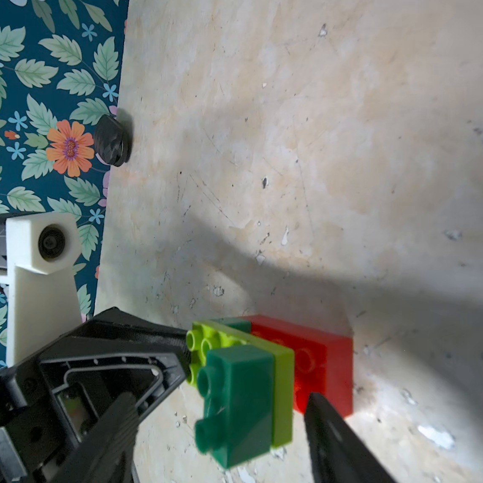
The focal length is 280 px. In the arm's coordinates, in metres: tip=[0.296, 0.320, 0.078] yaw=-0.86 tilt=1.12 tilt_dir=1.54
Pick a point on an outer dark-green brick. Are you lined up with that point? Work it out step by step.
Outer dark-green brick: pixel (237, 404)
Going straight down, the gripper lands at: (295, 390)
Offset right in the image ≈ 0.009 m (measured in the arm's xy plane; from this camera angle, the point appears left of the landing spot)
Offset up in the image ≈ 0.003 m
Image right, in the arm's axes = (cos(yaw), sin(yaw)) = (cos(-0.86), sin(-0.86)) = (0.652, -0.758)
Image up, in the arm's axes = (-sin(yaw), cos(yaw)) = (0.758, 0.652)
Move = offset right × image right + offset up × image up = 0.009 × (0.652, -0.758) + 0.003 × (0.758, 0.652) = (0.008, -0.005) m
Target = tip + move = (0.296, 0.320) + (0.008, -0.005) = (0.304, 0.315) m
Length of the move = √(0.008² + (-0.005)²) = 0.009 m
Lined up (within 0.02 m)? 0.009 < 0.02, so yes
